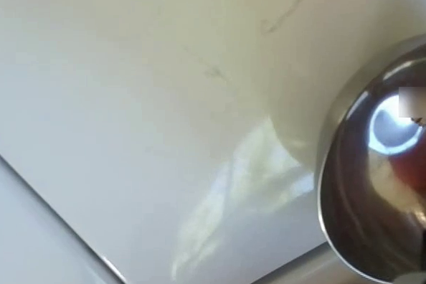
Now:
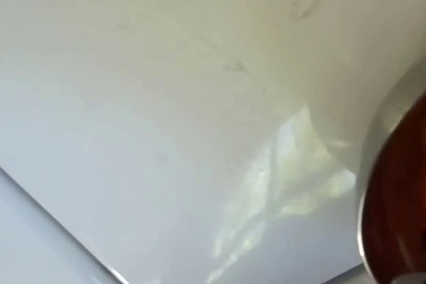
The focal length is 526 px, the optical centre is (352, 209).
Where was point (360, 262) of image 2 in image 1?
[322, 248]
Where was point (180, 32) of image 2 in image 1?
[164, 44]
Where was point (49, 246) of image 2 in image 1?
[43, 232]
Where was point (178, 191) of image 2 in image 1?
[160, 181]
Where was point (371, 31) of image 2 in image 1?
[324, 44]
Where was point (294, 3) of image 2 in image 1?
[260, 22]
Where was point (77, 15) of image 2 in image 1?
[77, 29]
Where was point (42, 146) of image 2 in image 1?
[41, 142]
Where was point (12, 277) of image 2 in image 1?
[8, 262]
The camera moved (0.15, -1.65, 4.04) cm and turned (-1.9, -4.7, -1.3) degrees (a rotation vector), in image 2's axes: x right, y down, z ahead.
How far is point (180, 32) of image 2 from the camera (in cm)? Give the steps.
Match in image 1: (164, 44)
Lens distortion: small
Without the rotation = (164, 44) rotated by (1.9, 4.7, 1.3) degrees = (213, 25)
Parallax in x = 213 - 180 = 33 px
Pixels from centre = 213 - 352 = -139 px
Depth = (focal length * move right - pixels from centre * move ahead) / parallax = (526 * 0.15 - (-139) * 4.04) / 33 = (78.9 - (-561.56)) / 33 = 640.46 / 33 = 19.4 cm
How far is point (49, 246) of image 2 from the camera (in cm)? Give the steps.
Match in image 1: (43, 232)
Lens distortion: small
Without the rotation = (43, 232) rotated by (1.9, 4.7, 1.3) degrees = (98, 208)
Parallax in x = 98 - 49 = 49 px
Pixels from centre = 98 - 352 = -254 px
Depth = (focal length * move right - pixels from centre * move ahead) / parallax = (526 * 0.15 - (-254) * 4.04) / 49 = (78.9 - (-1026.16)) / 49 = 1105.06 / 49 = 22.6 cm
